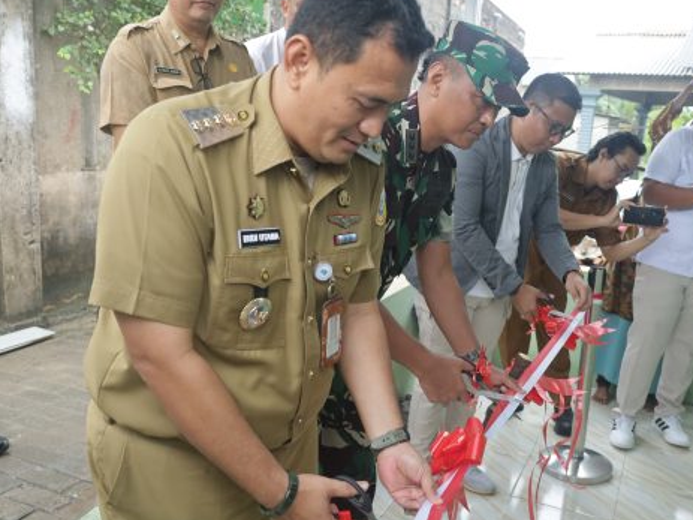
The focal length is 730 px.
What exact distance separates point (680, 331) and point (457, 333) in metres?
2.20

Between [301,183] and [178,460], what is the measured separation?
1.87 ft

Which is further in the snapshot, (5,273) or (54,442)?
(5,273)

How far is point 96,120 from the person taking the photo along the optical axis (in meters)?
5.77

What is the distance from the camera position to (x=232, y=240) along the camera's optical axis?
1272mm

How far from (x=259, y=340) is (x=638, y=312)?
10.3 ft

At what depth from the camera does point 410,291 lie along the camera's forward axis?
13.8 feet

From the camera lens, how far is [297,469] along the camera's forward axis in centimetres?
159

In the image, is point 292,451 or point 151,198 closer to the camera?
point 151,198

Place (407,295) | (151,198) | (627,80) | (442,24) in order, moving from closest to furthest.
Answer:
(151,198)
(407,295)
(442,24)
(627,80)

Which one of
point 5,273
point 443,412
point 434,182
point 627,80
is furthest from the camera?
point 627,80

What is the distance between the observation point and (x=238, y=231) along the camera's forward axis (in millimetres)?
1277

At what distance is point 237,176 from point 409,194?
0.92 m

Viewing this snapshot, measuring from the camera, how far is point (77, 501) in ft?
9.67

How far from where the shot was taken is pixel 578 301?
3128 millimetres

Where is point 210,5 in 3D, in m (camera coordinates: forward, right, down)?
(2.53, -0.46, -0.87)

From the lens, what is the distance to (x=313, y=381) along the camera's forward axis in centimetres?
144

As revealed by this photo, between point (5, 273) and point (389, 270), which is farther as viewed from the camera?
point (5, 273)

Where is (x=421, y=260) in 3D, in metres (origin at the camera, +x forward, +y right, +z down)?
(2.37, 0.25, 0.00)

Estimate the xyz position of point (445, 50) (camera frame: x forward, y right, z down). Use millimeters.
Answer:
(2111, 288, -608)

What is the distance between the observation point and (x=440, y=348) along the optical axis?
3.10m

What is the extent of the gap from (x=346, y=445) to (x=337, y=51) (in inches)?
53.7

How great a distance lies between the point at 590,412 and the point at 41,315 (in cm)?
393
